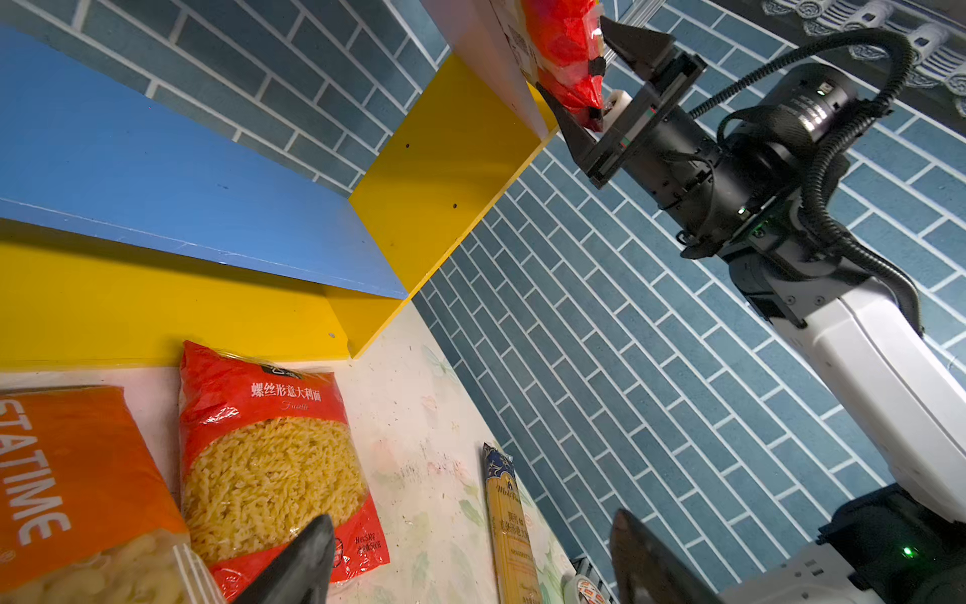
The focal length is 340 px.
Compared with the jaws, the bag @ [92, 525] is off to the left.
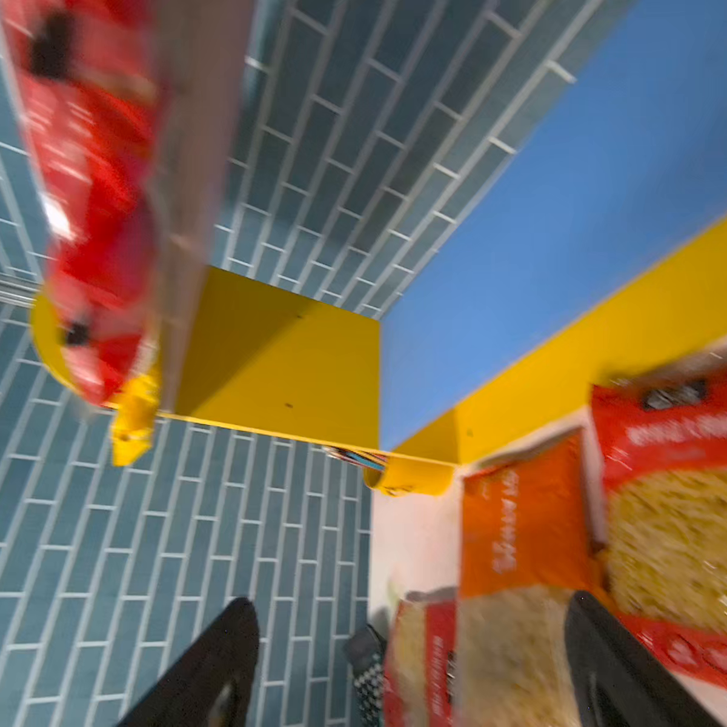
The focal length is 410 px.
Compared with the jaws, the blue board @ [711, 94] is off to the right.
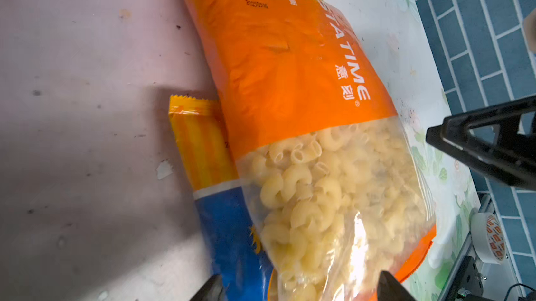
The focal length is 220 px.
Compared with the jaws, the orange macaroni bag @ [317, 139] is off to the right.
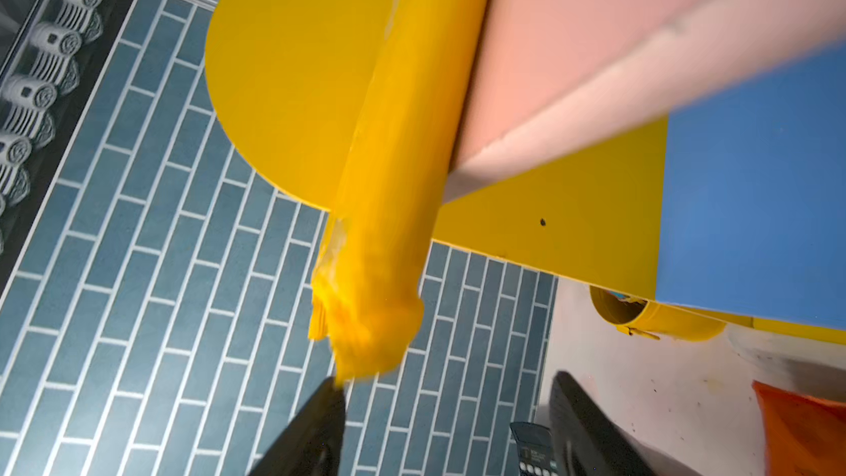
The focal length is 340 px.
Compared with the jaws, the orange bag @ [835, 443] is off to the right.
